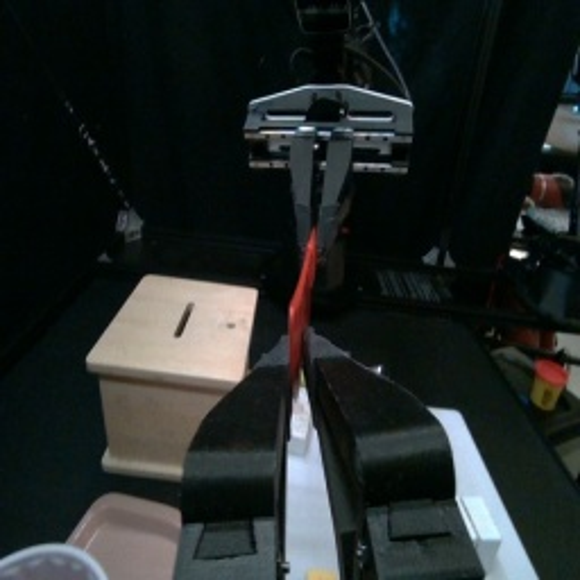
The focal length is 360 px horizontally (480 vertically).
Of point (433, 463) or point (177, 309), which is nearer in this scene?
point (433, 463)

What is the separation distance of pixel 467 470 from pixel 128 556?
371 mm

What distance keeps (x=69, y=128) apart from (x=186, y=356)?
42.2 cm

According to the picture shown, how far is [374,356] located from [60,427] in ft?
1.423

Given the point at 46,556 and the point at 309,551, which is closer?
the point at 46,556

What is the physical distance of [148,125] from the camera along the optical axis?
739mm

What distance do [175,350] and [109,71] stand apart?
0.535 m

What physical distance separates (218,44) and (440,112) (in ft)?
1.545

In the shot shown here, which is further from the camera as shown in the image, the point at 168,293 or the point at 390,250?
the point at 390,250

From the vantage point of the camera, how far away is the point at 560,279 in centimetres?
70.2

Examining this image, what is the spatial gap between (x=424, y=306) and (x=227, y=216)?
44.5cm

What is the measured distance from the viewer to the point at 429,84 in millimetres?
734

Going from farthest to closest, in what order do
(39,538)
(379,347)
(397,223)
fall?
(397,223)
(379,347)
(39,538)

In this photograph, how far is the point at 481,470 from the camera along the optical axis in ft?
1.378

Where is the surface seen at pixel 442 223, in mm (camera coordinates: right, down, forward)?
(356, -121, 827)

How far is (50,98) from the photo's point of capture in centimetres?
52.4

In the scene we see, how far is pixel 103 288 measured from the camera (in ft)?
2.059

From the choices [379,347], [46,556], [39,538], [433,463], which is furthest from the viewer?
[379,347]

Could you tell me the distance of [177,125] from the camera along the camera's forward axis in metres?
0.741

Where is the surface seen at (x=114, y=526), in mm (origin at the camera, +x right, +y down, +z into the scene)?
(-163, 163, 325)

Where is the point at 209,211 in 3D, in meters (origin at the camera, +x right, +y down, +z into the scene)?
(-0.183, -0.136, 0.801)

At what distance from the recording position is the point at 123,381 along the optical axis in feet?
1.102

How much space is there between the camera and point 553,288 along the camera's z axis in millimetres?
708
